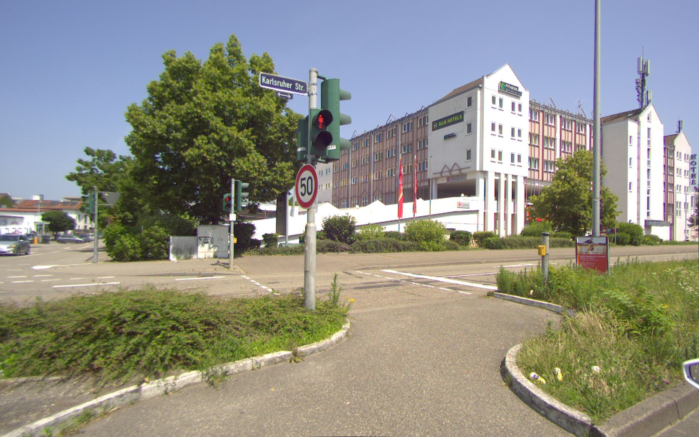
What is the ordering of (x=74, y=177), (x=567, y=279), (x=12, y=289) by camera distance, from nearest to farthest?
(x=567, y=279)
(x=12, y=289)
(x=74, y=177)

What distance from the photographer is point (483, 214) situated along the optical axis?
39.7 meters

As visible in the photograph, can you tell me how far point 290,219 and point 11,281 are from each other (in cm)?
1887

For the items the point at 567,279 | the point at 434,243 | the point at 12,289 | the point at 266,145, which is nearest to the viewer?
the point at 567,279

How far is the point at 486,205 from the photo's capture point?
39550mm

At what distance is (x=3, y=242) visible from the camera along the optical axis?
25.1m

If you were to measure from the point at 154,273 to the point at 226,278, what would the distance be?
11.0 ft

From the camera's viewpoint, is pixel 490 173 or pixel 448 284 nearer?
pixel 448 284

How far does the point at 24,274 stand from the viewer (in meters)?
12.4

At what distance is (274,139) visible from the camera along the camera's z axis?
18498mm

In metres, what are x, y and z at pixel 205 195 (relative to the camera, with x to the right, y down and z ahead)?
(-6.92, -1.18, 16.92)

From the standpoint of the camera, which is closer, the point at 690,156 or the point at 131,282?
the point at 131,282

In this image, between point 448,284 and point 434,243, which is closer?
point 448,284

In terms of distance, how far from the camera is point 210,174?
15.4 metres

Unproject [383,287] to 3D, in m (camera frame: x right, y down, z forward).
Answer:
(0.85, 1.71, 9.59)

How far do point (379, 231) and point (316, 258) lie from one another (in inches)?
271

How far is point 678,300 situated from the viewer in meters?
5.60

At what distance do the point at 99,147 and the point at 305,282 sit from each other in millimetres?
35765

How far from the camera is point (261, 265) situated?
14.7 m

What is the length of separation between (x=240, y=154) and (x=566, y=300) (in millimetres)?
13292

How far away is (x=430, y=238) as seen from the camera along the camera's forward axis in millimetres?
23885

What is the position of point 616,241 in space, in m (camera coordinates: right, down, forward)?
(27.40, 2.02, 37.09)

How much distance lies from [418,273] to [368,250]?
8.95 m
